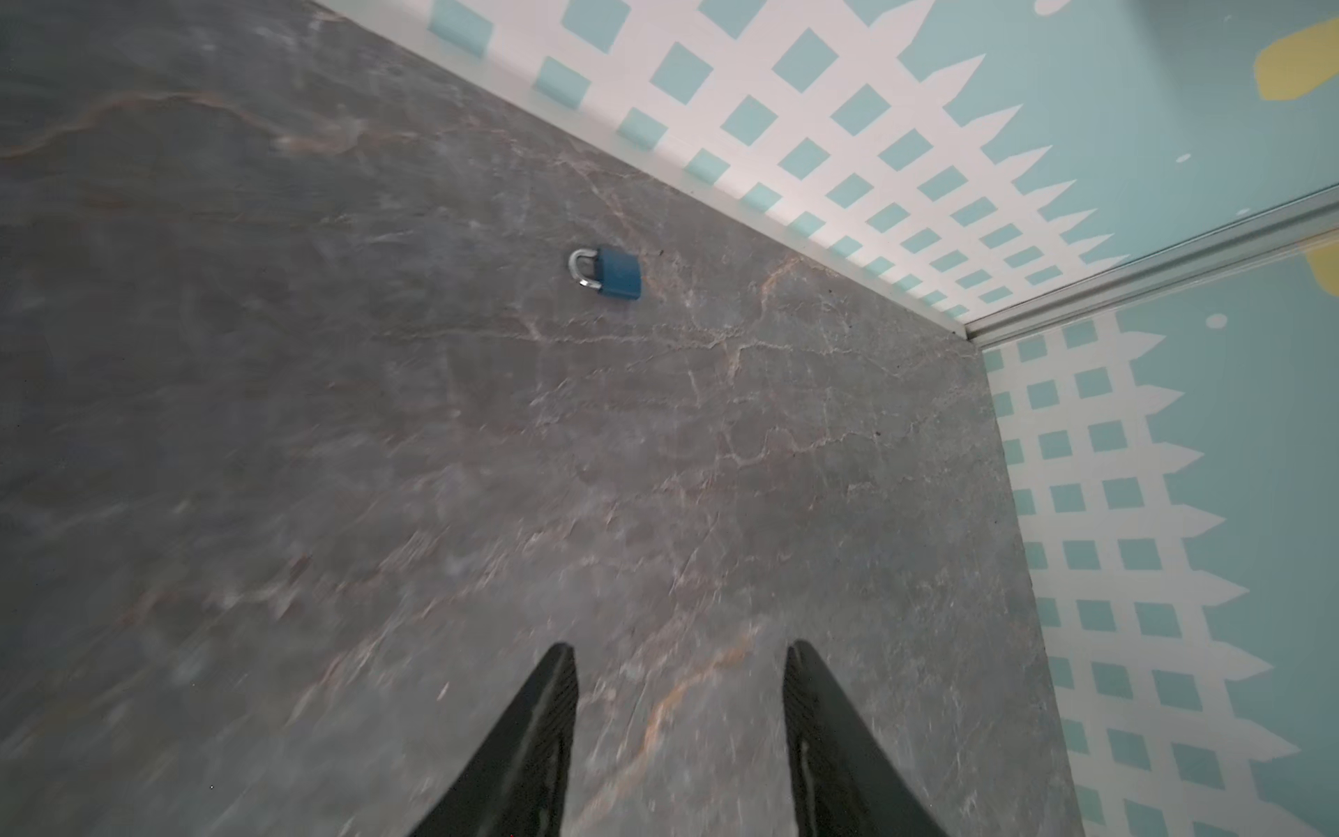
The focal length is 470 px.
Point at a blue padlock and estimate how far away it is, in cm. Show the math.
Position in the image: (616, 271)
Opposite edges: (568, 264), (641, 278)
Apparent size = sqrt((641 - 568)^2 + (278 - 264)^2) = 74 px
True size: about 4.1 cm
Distance from the camera = focal length * true size / apparent size = 470 * 4.1 / 74 = 26.0 cm
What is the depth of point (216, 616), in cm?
14.9
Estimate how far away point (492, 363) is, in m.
0.220
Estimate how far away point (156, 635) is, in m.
0.141
